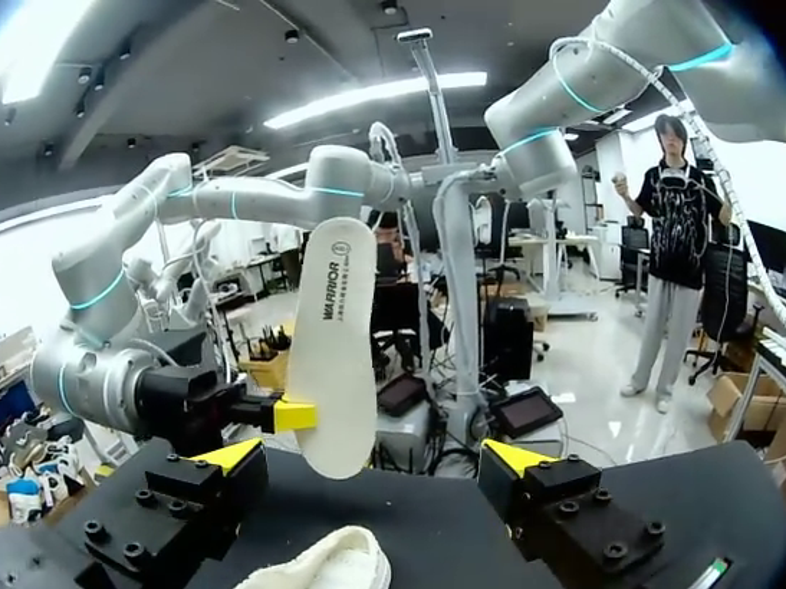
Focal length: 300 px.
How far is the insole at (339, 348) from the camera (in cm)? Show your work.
Real span ≈ 7.2 cm
Opposite edges: (290, 348), (370, 348)
Apparent span = 370 - 290 = 80 px
Distance from the camera = focal length * real span / apparent span = 300 * 7.2 / 80 = 27.0 cm
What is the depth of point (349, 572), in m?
0.237
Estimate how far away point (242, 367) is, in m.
2.221
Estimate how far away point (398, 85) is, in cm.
228.5
